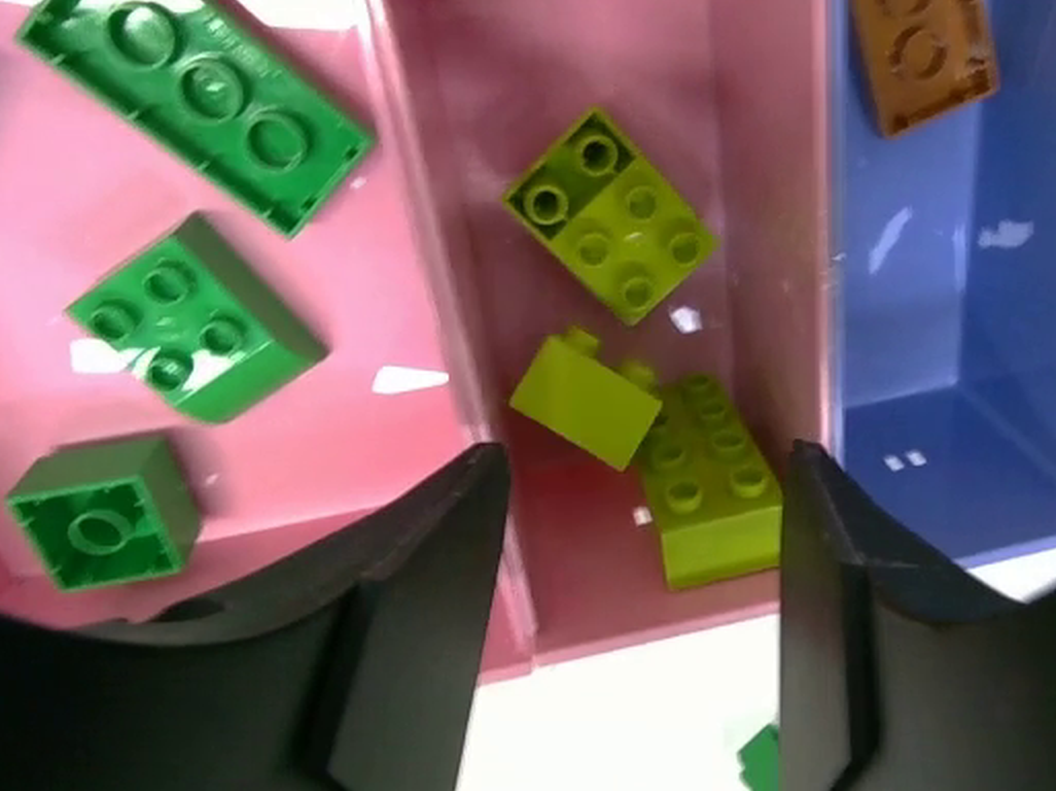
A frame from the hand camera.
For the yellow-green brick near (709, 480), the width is 1.2 in.
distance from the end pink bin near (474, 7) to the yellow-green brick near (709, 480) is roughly 4.9 in
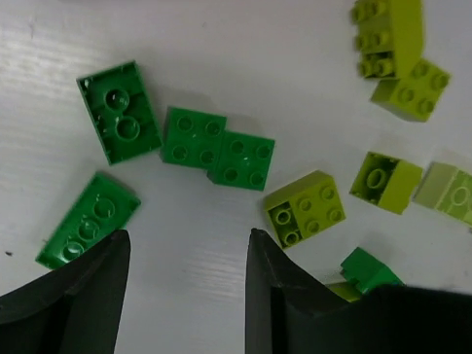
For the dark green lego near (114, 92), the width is 1.2 in.
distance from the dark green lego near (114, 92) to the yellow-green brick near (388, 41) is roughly 6.0 in
